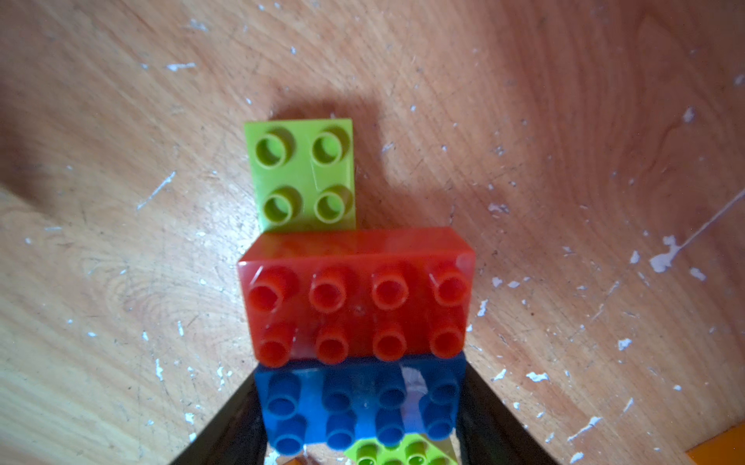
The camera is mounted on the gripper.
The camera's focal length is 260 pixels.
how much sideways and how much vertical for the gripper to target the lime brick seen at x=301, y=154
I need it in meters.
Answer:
left 0.020 / up 0.071
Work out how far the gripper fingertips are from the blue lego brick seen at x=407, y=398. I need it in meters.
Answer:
0.020
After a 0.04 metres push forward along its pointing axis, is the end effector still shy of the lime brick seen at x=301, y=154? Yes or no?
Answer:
no
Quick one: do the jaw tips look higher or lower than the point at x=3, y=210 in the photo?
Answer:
lower
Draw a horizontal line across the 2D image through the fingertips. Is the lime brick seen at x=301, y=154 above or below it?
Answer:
above
